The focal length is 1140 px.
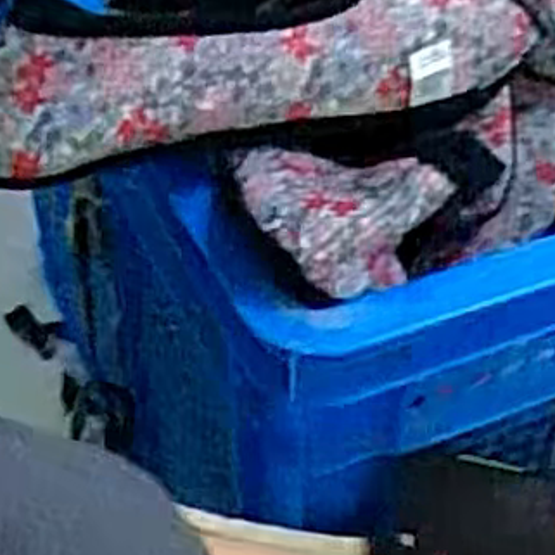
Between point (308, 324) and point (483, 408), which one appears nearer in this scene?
point (308, 324)

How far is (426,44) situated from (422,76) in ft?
0.048

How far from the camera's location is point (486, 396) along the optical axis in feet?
1.695

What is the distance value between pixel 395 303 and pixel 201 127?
10.8cm

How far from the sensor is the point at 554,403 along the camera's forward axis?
1.815 feet

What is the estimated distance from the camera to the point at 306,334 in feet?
1.418

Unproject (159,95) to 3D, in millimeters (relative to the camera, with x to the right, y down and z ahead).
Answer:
(-47, -73, 453)

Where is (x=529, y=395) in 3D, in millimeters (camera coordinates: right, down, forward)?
(116, 54, 532)

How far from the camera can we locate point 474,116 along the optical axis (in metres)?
0.521

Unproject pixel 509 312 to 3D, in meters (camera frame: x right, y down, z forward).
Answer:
(0.092, 0.014, 0.457)

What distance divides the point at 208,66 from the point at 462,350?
0.154 m

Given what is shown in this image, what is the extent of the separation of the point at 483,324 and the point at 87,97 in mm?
181

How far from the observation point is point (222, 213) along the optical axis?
484mm

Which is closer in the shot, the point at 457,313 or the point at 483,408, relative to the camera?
the point at 457,313

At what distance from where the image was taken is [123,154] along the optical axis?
46.0cm

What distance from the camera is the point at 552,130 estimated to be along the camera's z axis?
0.596 metres

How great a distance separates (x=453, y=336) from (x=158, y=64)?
15.9 cm

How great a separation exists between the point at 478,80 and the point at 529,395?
14.6 cm

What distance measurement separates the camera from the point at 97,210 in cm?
65.7

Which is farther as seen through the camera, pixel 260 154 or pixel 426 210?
pixel 260 154

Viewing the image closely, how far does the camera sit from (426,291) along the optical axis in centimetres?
44.6
